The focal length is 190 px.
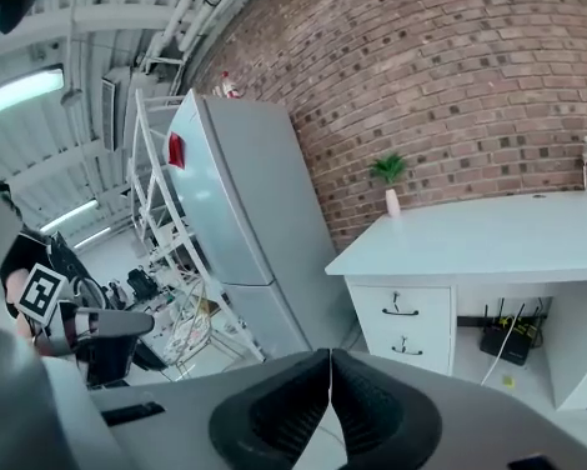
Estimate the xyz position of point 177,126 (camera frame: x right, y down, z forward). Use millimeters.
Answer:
(-533, -493, 771)

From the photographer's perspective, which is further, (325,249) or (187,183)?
(325,249)

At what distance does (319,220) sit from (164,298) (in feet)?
11.36

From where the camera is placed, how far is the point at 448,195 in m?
0.70

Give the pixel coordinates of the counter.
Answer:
(515, 236)

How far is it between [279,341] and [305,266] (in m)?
0.47

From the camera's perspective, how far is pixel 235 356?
1.42 m

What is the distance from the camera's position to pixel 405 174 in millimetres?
814

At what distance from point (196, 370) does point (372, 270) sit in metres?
1.83

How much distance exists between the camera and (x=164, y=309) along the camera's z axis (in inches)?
104.34

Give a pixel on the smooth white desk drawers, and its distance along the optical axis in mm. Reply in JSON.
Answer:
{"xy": [421, 323], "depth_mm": 443}

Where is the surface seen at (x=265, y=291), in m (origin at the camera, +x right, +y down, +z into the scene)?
(-0.129, 0.249, 0.817)

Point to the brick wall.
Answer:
[452, 61]

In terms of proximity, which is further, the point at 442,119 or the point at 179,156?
the point at 179,156

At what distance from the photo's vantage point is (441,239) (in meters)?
0.46

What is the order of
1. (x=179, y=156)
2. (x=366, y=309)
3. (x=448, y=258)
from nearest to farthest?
(x=448, y=258) → (x=366, y=309) → (x=179, y=156)

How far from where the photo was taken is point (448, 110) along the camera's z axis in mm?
584

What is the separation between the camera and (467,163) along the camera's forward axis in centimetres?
60.4

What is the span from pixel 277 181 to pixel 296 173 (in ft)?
0.55

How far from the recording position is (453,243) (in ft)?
1.35
